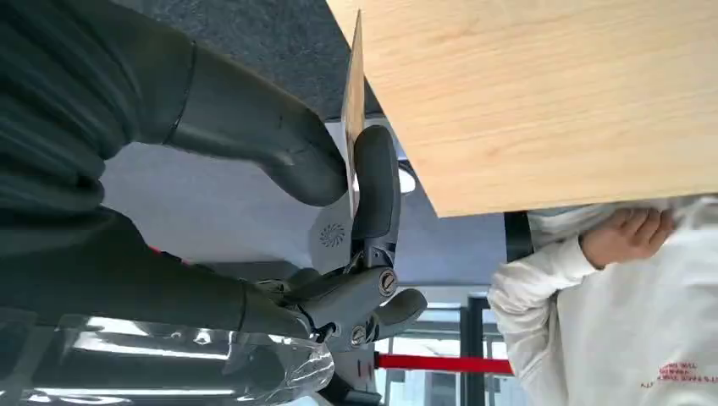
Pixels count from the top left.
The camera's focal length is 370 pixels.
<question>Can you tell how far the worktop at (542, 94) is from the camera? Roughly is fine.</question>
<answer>The depth is 13 in.</answer>
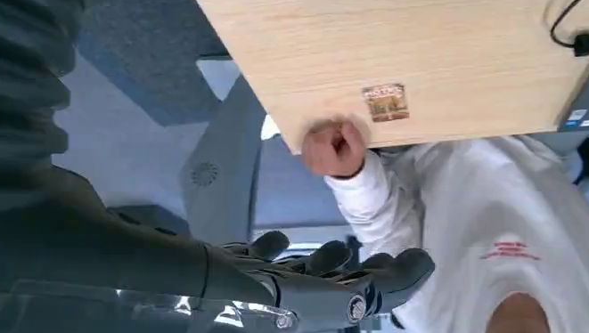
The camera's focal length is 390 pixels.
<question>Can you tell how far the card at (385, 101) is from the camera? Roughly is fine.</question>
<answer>The depth is 21 in.</answer>
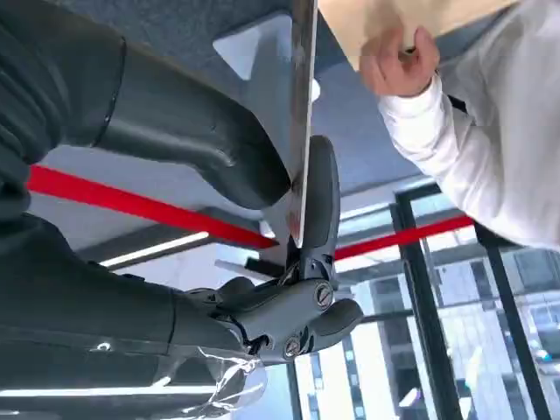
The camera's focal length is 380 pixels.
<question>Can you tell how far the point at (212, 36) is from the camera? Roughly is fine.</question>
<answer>The depth is 57 in.</answer>
